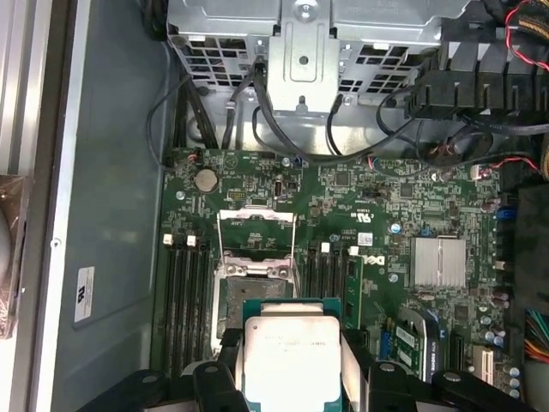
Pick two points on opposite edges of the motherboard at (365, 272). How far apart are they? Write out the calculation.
True span ≈ 30.4 cm
Opposite edges: (157, 260), (498, 280)
Span in pixels = sqrt((498 - 157)^2 + (280 - 260)^2) = 342 px
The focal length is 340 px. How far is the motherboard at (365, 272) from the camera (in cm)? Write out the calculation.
Distance = focal length * true span / span in pixels = 340 * 30.4 / 342 = 30.2 cm
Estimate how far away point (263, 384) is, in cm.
15.1
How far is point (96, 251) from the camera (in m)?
0.207
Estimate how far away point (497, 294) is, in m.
0.293
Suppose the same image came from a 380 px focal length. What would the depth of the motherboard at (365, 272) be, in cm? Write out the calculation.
Distance = focal length * true span / span in pixels = 380 * 30.4 / 342 = 33.8 cm
